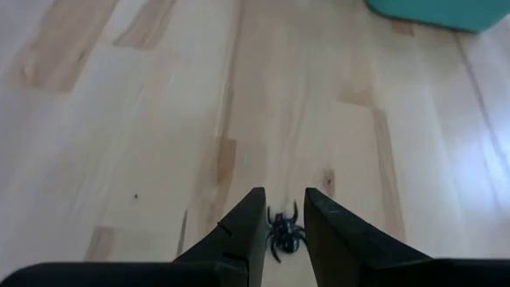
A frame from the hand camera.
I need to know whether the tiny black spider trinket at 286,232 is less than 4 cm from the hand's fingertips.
no
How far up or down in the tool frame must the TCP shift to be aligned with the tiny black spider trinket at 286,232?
down: 3.9 cm
